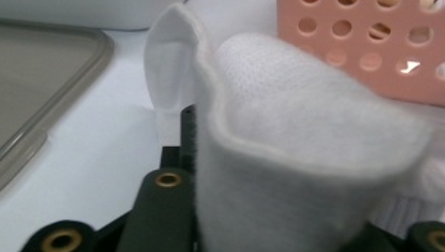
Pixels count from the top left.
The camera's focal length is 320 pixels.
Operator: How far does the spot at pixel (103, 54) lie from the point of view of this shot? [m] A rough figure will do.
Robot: 0.21
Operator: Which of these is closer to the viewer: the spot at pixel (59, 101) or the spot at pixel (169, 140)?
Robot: spot at pixel (169, 140)
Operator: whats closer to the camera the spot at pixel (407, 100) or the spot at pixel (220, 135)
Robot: spot at pixel (220, 135)
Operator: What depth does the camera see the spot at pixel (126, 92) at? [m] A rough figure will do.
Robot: 0.19
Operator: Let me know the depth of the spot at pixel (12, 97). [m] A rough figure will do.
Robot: 0.19
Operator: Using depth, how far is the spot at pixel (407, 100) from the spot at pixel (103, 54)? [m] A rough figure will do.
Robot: 0.19
